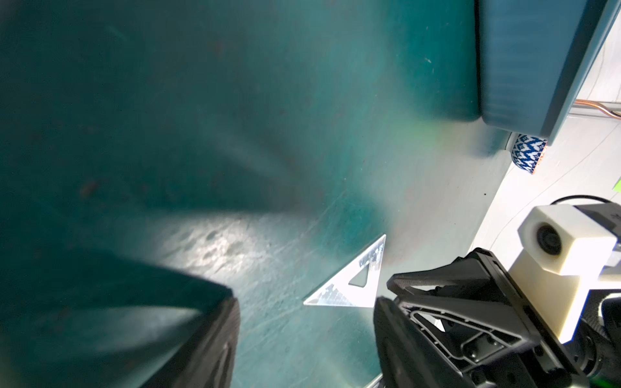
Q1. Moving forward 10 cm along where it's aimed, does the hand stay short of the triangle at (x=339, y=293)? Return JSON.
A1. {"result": false}

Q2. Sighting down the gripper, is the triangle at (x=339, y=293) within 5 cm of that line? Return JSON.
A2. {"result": false}

